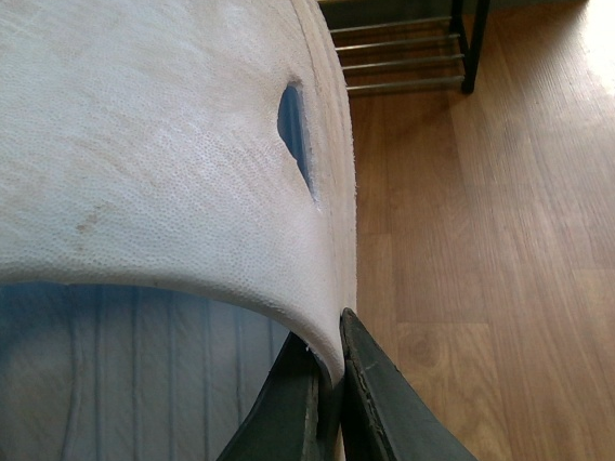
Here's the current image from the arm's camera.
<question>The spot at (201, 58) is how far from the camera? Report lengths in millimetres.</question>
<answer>70</answer>
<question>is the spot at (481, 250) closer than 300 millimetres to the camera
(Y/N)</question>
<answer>N</answer>
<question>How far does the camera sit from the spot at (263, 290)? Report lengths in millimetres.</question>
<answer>64</answer>
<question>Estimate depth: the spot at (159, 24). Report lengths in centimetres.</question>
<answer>7</answer>
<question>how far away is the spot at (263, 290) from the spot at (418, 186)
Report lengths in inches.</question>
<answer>25</answer>
